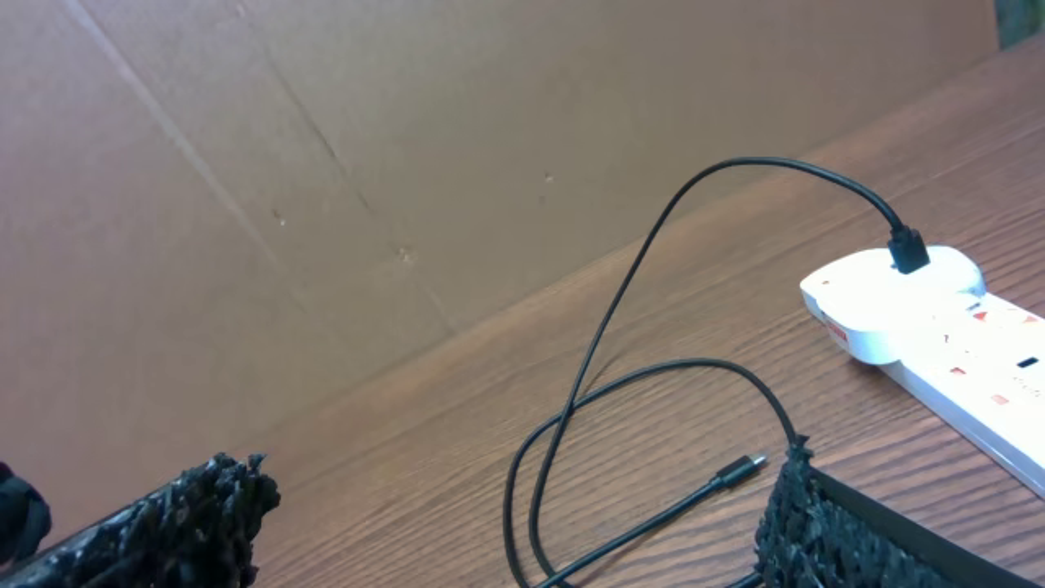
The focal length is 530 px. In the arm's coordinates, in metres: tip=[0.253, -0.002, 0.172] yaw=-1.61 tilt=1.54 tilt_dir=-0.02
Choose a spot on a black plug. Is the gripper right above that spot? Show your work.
Black plug: at (908, 250)
Going straight down, the gripper lands: below the image
Offset right in the image ~ 0.160 m
Offset up in the image ~ 0.181 m
Image right, in the arm's axes = (cos(yaw), sin(yaw)) = (cos(-1.61), sin(-1.61)) = (-0.039, -0.999)
Image up, in the arm's axes = (-sin(yaw), cos(yaw)) = (0.999, -0.039)
Move = offset right * image right + offset up * image up = 0.160 * (-0.039, -0.999) + 0.181 * (0.999, -0.039) = (0.175, -0.167) m
Target = tip + move = (0.253, -0.002) + (0.175, -0.167) = (0.428, -0.169) m
Length of the move = sqrt(0.175**2 + (-0.167)**2) = 0.242 m
Lined up (within 0.02 m)? 0.242 >= 0.02, so no
